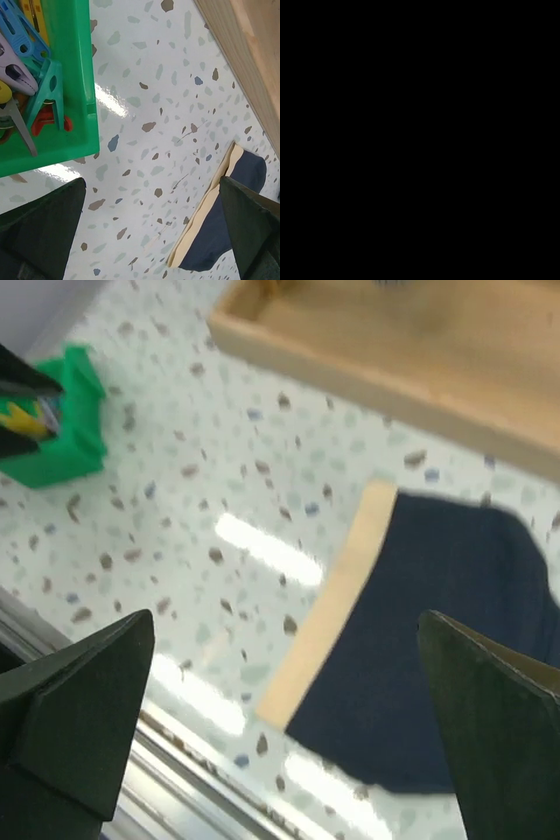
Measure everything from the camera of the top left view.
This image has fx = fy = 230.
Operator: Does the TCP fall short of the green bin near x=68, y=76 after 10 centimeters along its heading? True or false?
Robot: false
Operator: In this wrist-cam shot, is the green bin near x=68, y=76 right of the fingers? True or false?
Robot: false
